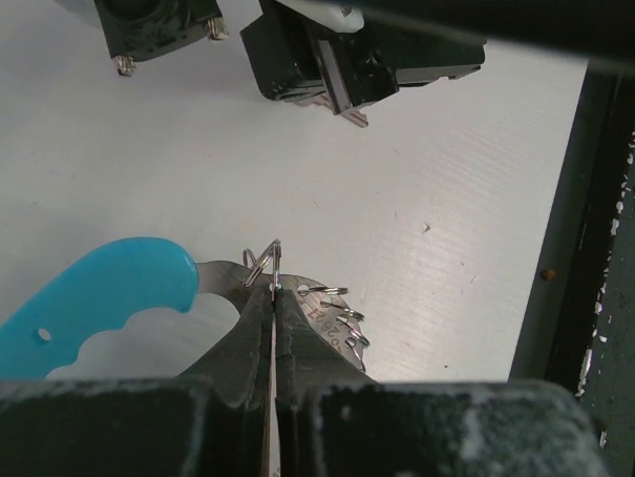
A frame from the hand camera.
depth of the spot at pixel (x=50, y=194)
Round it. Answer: Its depth is about 0.21 metres.
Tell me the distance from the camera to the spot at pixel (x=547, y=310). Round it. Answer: Close to 0.28 metres.
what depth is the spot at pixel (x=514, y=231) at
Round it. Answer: Around 0.27 metres.
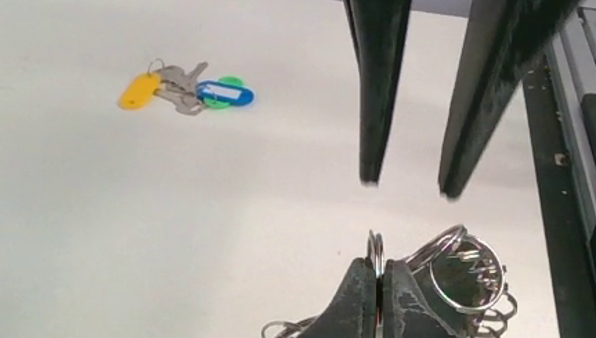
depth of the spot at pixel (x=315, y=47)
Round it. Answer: Its depth is about 0.59 metres.
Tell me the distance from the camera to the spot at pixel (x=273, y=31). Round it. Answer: Close to 0.62 metres.
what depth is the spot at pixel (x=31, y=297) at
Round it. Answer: Around 0.36 metres.
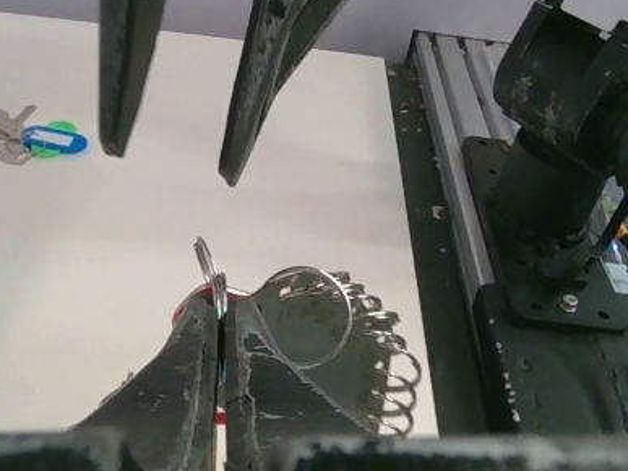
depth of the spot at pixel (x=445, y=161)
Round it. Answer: Its depth is about 0.56 metres.
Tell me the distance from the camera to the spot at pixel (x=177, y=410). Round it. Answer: Close to 0.08 metres.
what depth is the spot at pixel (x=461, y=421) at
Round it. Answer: Around 0.38 metres.
